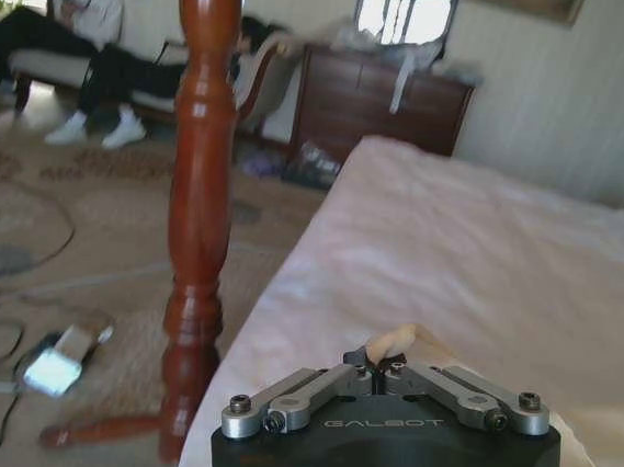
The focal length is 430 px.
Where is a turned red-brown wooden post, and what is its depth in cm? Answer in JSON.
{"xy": [200, 208], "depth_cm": 64.9}
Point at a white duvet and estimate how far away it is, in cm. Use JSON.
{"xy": [560, 297], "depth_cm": 78.8}
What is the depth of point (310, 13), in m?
3.17
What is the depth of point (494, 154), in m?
3.45
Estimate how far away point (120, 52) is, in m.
2.68
